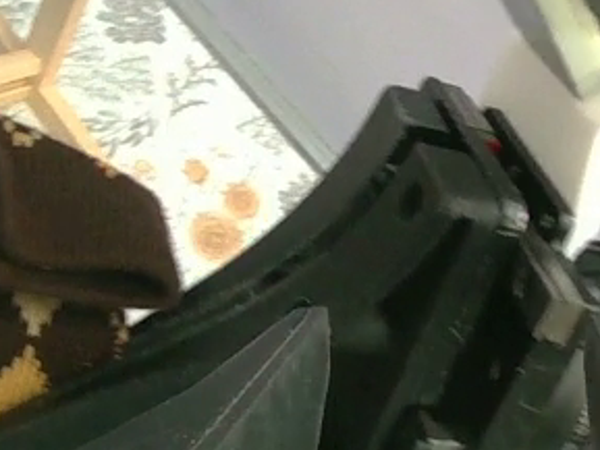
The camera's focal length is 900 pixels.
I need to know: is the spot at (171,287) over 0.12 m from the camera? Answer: yes
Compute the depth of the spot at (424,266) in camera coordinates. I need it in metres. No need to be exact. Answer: 0.17 m
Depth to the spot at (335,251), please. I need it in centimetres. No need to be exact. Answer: 19 cm
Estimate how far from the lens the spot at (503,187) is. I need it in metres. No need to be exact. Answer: 0.17 m
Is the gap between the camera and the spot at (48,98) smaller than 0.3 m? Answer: no
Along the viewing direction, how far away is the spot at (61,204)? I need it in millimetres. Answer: 183 mm
